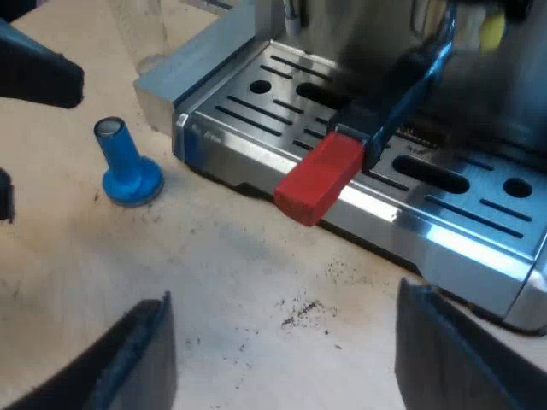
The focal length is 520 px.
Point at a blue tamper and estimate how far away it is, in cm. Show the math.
Pixel: (132, 178)
Opposite edges: (94, 131), (149, 201)
Span in pixels = sqrt((149 - 94)^2 + (201 - 131)^2) = 89 px
Physical span ≈ 7.3 cm
Depth = focal length * physical span / span in pixels = 520 * 7.3 / 89 = 42.7 cm
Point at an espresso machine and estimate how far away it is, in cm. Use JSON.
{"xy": [445, 196], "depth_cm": 36.1}
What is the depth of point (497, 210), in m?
0.350
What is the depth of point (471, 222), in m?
0.346
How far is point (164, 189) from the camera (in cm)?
46.3
